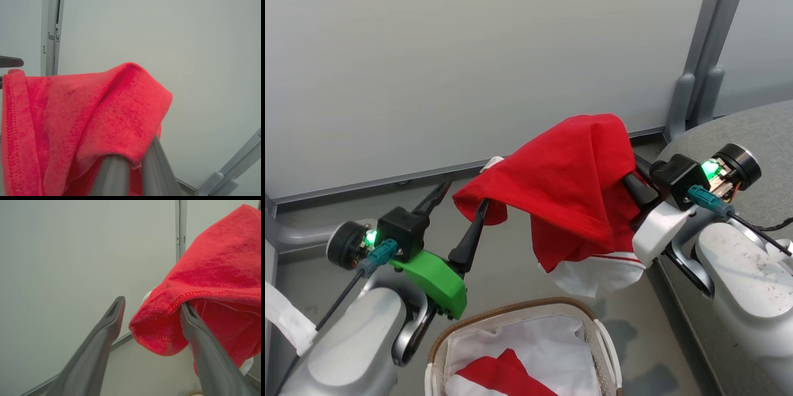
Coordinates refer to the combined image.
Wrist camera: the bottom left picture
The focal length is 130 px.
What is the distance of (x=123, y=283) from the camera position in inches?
23.18

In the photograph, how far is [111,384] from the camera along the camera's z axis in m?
0.596

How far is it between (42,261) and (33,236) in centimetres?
7.1

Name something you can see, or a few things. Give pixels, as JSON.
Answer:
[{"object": "red hem", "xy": [190, 293]}]

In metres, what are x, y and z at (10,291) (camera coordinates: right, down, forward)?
(-0.351, -0.018, 0.417)

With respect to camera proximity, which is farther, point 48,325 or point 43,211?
point 48,325

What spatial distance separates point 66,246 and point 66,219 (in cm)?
7.7

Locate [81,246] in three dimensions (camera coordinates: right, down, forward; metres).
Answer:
(-0.162, -0.172, 0.452)

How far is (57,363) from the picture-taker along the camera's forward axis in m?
0.593

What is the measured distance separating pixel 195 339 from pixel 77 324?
1.830 ft

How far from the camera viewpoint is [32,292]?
0.445 metres

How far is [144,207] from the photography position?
1.611ft

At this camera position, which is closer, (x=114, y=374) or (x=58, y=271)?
(x=58, y=271)

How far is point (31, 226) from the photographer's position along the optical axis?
37.1 centimetres

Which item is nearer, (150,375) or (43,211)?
(43,211)

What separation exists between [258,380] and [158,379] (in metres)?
0.366

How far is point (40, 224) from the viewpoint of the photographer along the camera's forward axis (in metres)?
0.378

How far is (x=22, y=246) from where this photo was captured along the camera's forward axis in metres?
0.382
